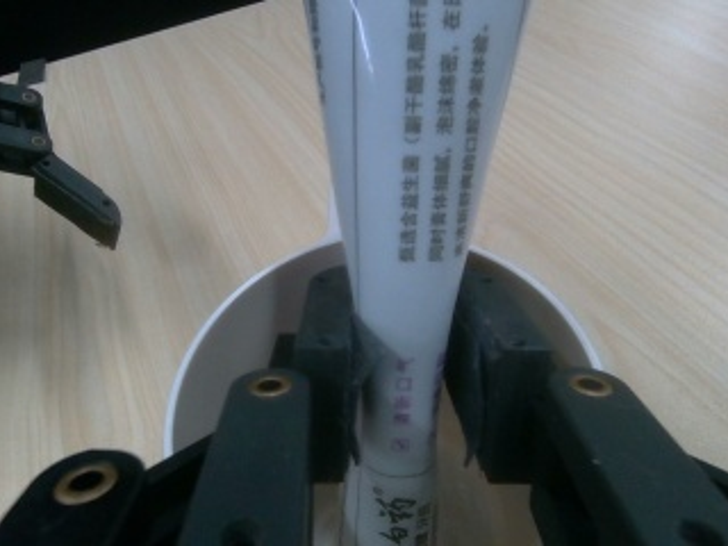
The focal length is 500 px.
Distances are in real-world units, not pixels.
spatial distance the spot at pixel (135, 280) to the spot at pixel (139, 367): 5 cm
the tube z distance from camera: 6 cm
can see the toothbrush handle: N
